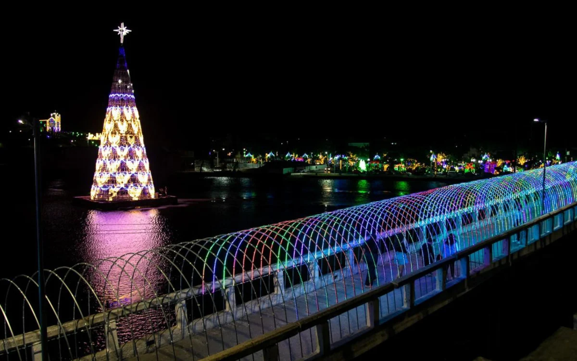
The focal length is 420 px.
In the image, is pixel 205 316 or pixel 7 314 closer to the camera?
pixel 205 316

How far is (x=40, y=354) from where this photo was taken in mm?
5891

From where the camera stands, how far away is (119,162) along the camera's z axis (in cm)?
2561

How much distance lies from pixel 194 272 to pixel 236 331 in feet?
22.6

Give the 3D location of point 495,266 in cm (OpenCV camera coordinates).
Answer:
(521, 216, 1044)

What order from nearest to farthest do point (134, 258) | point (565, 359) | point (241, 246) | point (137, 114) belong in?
point (565, 359) → point (134, 258) → point (241, 246) → point (137, 114)

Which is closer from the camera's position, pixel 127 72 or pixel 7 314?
pixel 7 314

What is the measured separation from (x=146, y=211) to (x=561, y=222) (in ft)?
69.5

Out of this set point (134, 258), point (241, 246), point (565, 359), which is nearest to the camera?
point (565, 359)

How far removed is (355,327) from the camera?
730 cm

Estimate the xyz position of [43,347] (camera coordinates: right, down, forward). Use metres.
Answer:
(-2.75, 1.88, 4.68)

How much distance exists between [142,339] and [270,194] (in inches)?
1128

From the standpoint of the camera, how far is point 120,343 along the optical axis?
21.9ft

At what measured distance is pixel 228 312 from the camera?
25.3 feet

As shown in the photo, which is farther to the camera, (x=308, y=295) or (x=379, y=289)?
(x=308, y=295)

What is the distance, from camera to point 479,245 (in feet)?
31.3

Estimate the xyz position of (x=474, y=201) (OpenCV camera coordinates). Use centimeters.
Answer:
(689, 78, 1538)

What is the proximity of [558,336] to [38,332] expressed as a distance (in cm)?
773

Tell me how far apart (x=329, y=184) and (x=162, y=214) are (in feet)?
81.7

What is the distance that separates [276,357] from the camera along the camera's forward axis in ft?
16.8

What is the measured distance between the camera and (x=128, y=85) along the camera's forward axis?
25484 millimetres

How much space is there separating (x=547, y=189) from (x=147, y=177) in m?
22.7

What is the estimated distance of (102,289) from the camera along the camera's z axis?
11.0 metres
